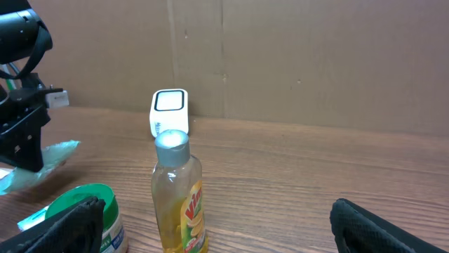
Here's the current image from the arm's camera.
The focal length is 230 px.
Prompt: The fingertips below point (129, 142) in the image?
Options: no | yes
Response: yes

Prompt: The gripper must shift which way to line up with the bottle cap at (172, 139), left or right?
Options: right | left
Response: left

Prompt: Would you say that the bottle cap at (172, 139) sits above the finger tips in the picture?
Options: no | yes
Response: yes

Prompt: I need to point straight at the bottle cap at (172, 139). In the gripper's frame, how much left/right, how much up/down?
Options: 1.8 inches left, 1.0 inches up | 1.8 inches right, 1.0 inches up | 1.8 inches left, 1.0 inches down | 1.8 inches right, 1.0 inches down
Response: 1.8 inches left, 1.0 inches down

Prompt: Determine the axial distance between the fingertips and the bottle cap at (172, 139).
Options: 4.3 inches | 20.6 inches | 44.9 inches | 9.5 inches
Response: 4.3 inches

